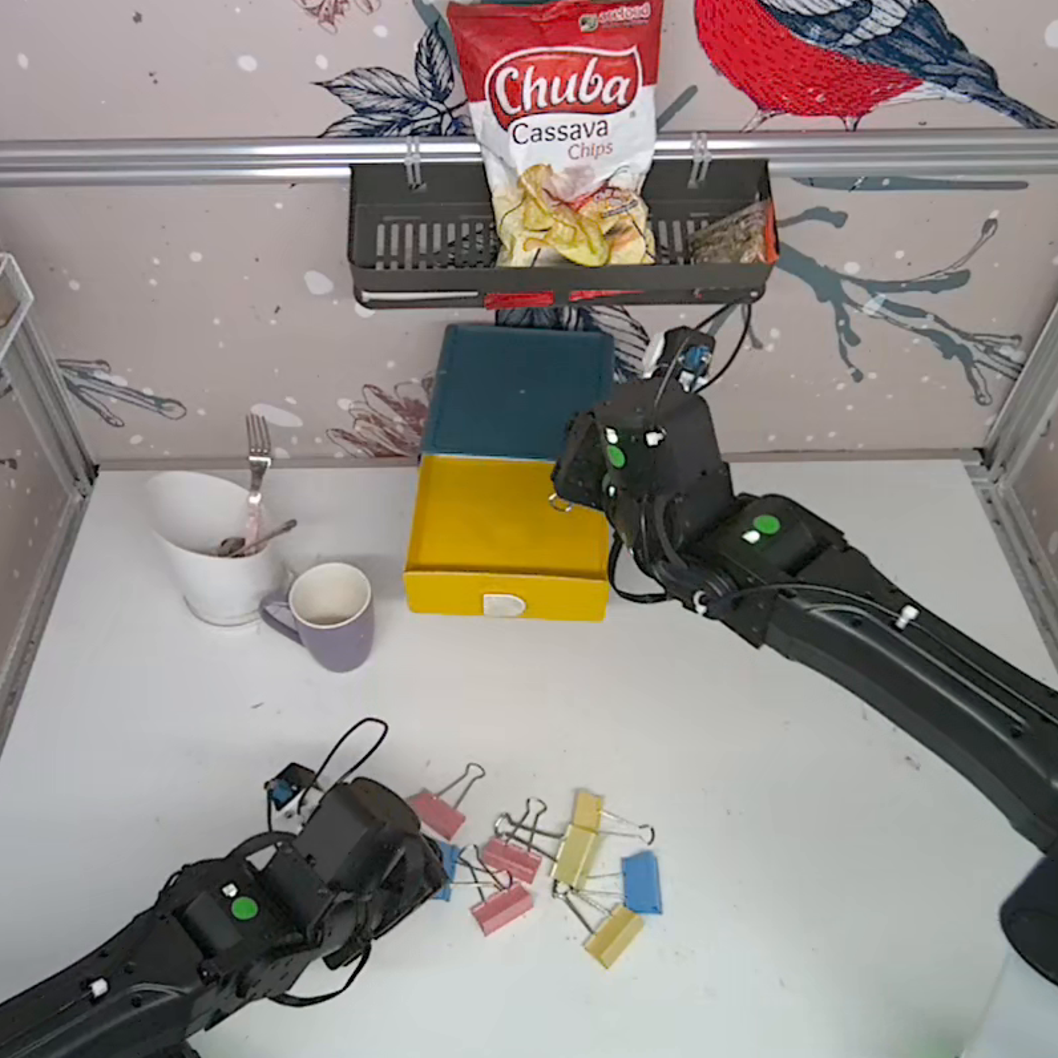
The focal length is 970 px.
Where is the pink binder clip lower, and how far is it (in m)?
(491, 912), 0.858 m
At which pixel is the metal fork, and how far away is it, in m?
(258, 433), 1.040 m
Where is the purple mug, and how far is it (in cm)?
(330, 605), 101.5 cm
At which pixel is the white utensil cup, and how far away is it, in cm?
(201, 521), 105.3 cm
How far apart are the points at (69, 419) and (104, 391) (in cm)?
5.8
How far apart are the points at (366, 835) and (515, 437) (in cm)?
45.1
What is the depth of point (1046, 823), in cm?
46.5
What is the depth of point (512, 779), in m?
0.951
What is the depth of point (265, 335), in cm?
113.9
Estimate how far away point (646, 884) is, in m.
0.864
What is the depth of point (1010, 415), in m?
1.209
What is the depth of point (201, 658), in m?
1.049
